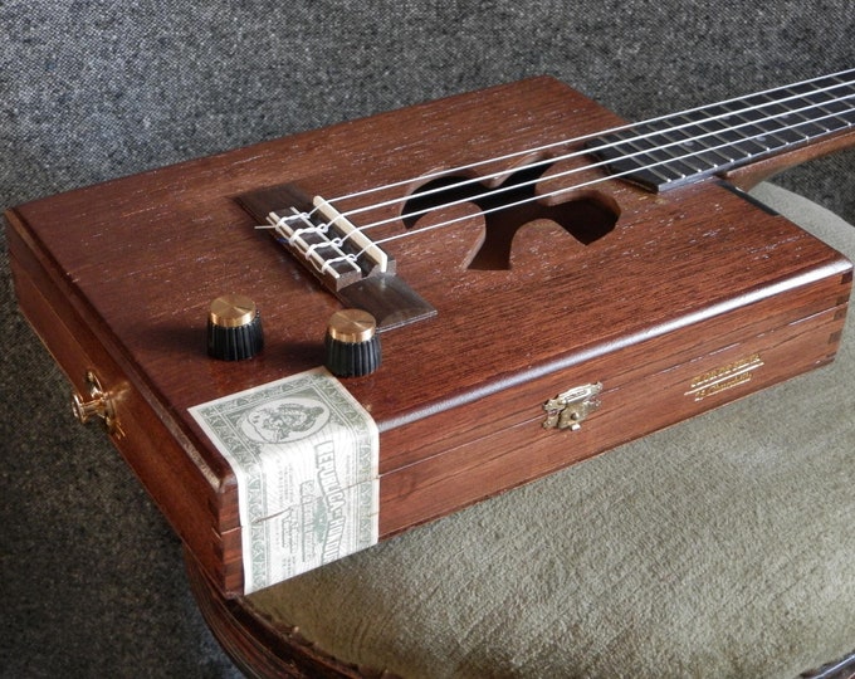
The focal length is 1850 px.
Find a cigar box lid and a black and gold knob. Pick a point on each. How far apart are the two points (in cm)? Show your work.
Cigar box lid: pixel (479, 336), depth ≈ 57.7 cm
Black and gold knob: pixel (352, 343), depth ≈ 54.9 cm
Offset in the image plane ≈ 3.9 cm
Depth offset = 57.7 - 54.9 = 2.8 cm
Distance = √(offset in the image plane² + depth offset²) = √(3.9² + 2.8²) = 4.8 cm
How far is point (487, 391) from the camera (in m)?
0.561
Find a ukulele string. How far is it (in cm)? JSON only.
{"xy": [584, 151], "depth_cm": 67.5}
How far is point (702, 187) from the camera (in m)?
0.657
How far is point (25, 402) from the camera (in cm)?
77.6
